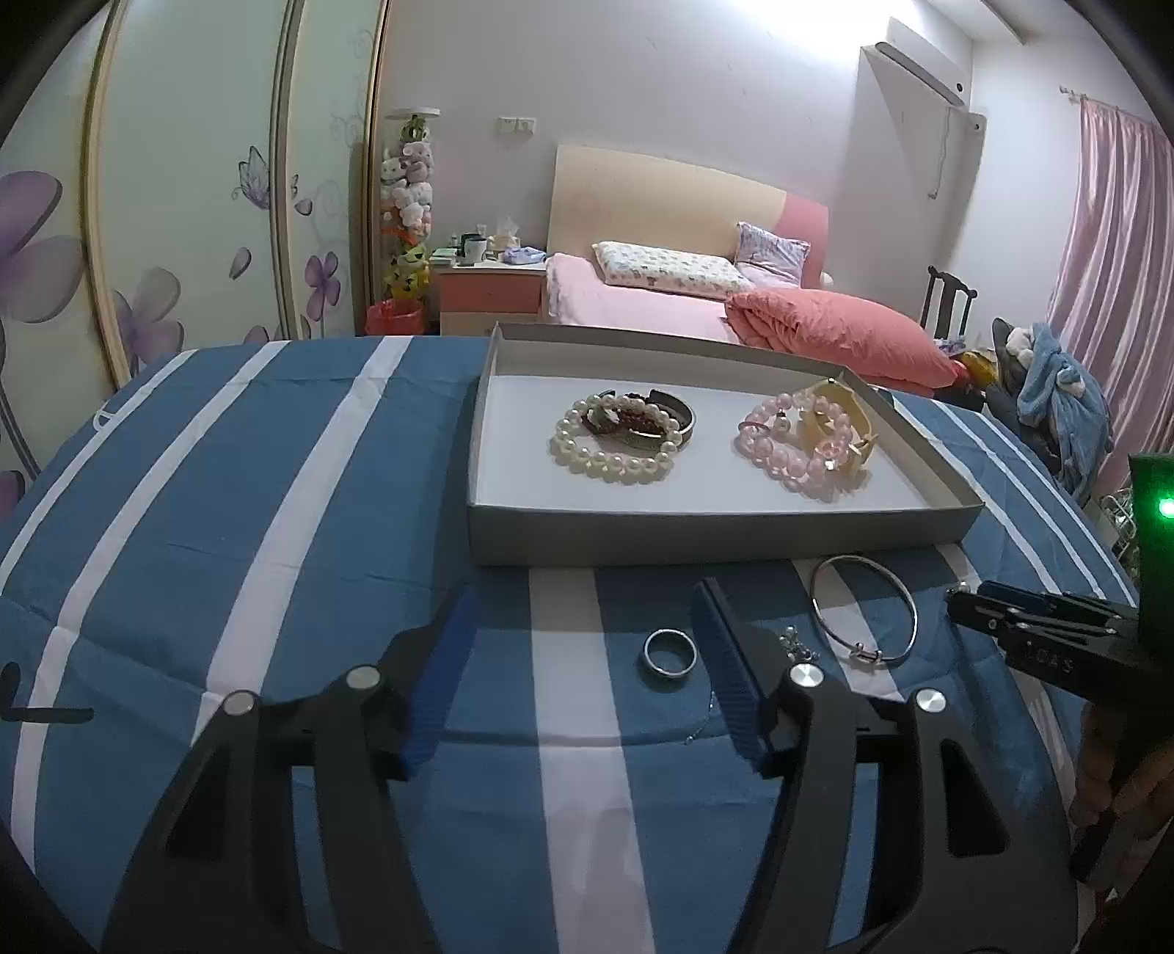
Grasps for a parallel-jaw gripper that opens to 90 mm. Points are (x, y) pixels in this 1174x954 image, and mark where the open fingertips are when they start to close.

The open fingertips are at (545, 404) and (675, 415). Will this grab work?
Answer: No

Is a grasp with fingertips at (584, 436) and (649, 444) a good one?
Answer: No

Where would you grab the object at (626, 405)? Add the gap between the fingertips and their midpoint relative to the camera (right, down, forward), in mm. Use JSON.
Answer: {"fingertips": [[542, 432], [688, 448]], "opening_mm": 89, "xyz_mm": [19, -23, 268]}

